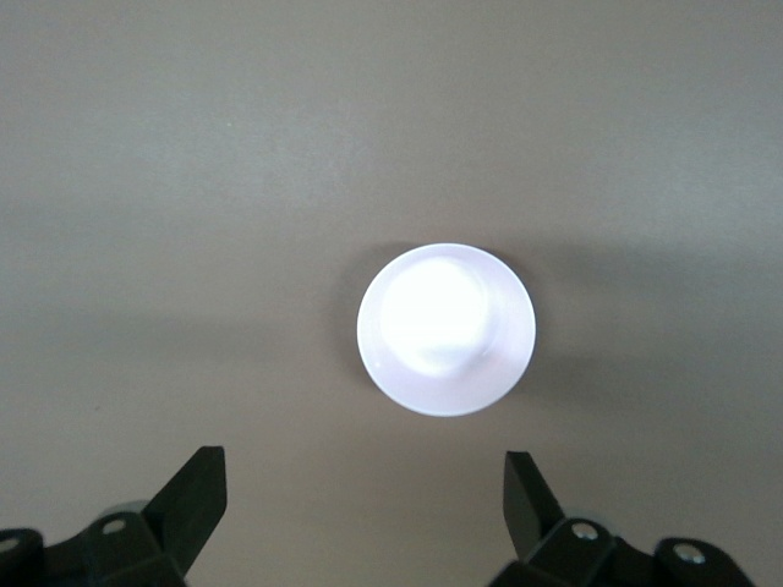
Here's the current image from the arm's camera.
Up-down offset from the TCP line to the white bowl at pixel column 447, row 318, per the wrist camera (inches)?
up 1.2 in

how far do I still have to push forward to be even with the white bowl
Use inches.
~7.9 in

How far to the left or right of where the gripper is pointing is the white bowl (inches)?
right 1.9 in

